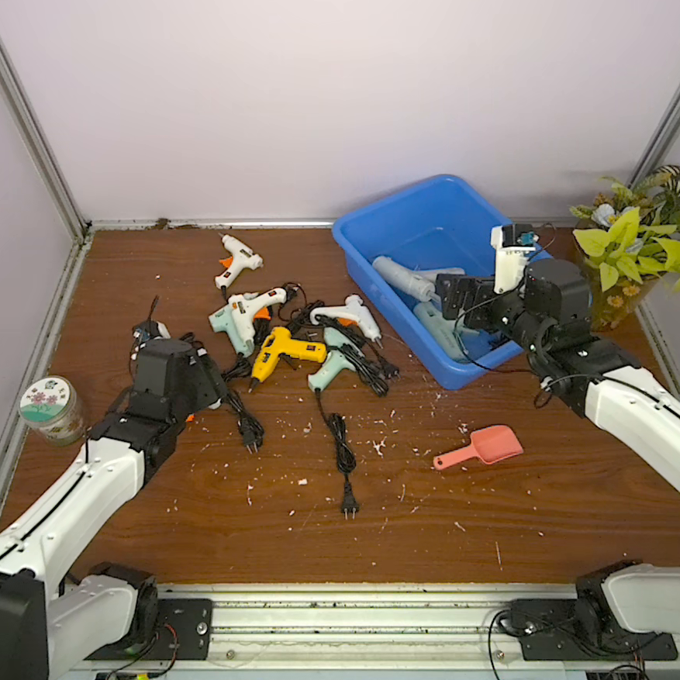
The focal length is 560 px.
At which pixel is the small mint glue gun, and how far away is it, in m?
(337, 360), 0.997 m
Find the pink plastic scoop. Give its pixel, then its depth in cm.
(498, 442), 91.2 cm
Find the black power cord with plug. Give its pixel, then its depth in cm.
(346, 459), 89.7 cm
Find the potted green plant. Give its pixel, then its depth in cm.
(624, 236), 87.2 cm
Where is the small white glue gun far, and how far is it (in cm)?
(242, 257), 117.2 cm
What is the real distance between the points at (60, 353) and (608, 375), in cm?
91.4
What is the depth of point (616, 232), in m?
0.876
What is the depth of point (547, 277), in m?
0.629
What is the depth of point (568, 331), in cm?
63.1
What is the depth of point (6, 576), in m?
0.434
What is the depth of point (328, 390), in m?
0.980
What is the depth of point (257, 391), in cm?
98.4
